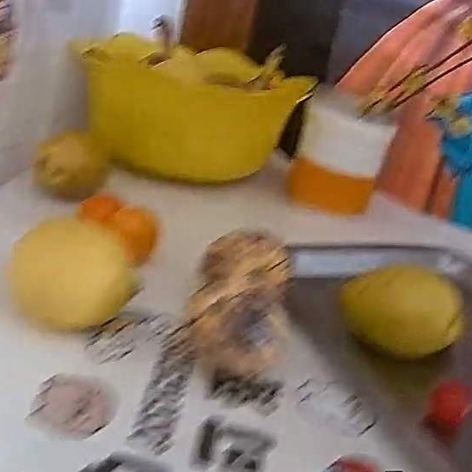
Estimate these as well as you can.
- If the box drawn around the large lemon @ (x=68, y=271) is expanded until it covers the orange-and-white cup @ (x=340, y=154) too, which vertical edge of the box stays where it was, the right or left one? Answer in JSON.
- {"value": "left"}
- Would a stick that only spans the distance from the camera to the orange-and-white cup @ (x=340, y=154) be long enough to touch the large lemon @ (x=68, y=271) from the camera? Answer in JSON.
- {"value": "yes"}
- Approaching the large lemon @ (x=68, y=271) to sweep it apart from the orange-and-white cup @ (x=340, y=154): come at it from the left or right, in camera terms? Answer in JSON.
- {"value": "right"}
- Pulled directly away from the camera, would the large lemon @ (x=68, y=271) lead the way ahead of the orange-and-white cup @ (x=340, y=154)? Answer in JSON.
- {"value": "no"}
